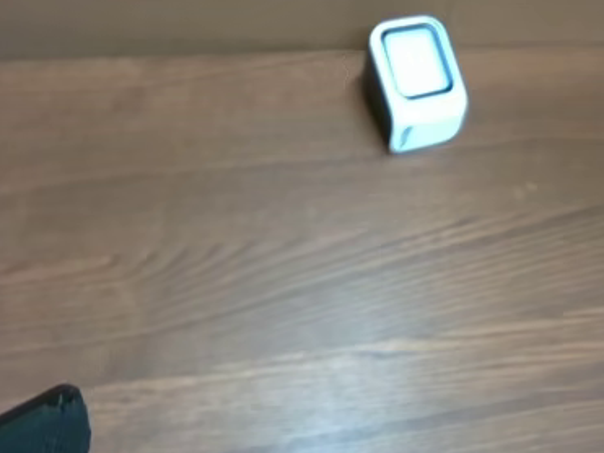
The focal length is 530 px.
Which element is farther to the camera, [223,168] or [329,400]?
[223,168]

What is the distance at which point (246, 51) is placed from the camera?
0.659 meters

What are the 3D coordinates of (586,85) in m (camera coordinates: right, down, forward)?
(0.383, -0.190, 0.673)

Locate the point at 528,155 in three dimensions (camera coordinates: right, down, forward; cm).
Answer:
(27.3, -8.5, 61.2)

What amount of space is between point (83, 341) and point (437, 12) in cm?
53.6

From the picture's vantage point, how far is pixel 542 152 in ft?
2.021

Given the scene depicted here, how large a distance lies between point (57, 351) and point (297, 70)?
40.0 cm

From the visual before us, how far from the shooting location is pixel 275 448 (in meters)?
0.449

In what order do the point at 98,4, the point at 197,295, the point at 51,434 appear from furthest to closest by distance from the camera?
the point at 98,4, the point at 197,295, the point at 51,434

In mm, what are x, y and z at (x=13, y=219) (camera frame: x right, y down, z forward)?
(-274, -7, 536)

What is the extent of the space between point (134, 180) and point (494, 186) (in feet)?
1.285

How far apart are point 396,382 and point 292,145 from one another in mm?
278

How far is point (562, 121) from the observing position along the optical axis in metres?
0.641

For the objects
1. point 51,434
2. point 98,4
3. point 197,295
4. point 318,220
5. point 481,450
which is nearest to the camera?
point 51,434

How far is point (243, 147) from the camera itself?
59.1 centimetres

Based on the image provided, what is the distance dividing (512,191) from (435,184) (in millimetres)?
91

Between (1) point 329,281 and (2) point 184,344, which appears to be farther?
(1) point 329,281

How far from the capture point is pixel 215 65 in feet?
2.113

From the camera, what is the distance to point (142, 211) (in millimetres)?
548

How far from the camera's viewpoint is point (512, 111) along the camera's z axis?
64.2 centimetres

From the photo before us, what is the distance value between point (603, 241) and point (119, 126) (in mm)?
550

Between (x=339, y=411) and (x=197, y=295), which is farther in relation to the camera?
(x=197, y=295)

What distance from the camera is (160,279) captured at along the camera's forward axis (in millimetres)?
514
